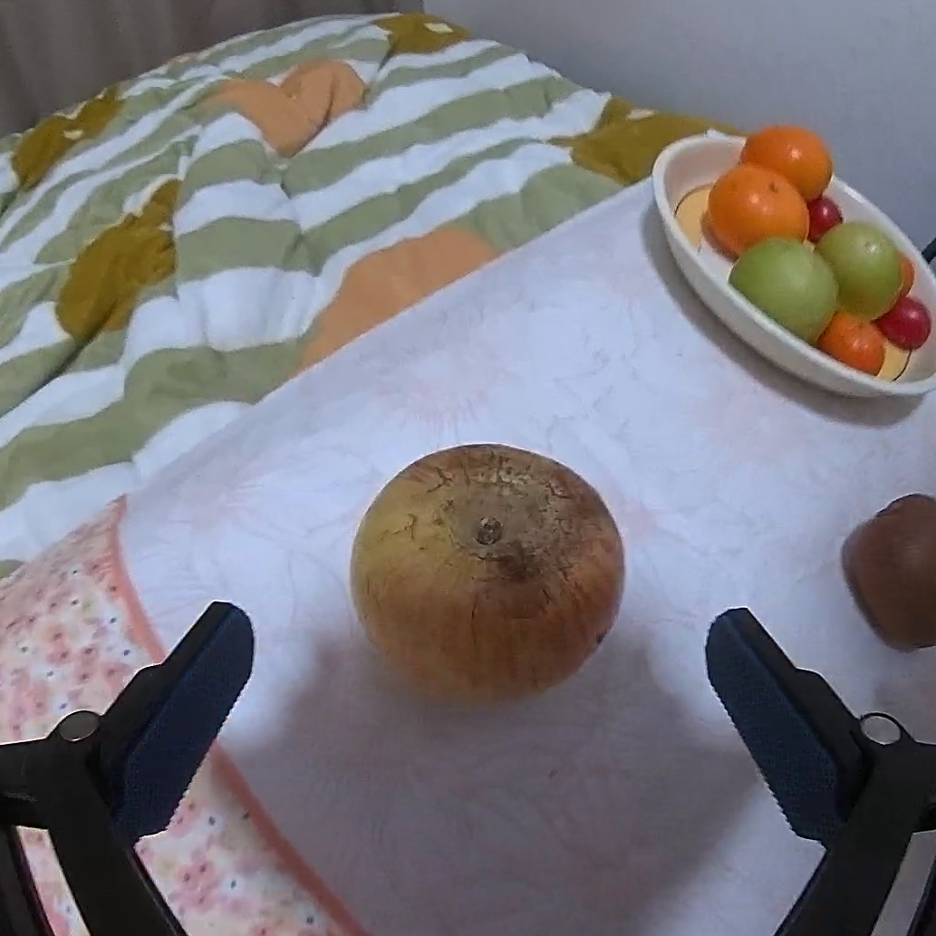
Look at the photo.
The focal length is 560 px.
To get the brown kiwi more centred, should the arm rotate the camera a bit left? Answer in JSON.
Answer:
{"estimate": "no"}
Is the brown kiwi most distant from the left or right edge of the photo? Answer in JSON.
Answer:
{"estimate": "left"}
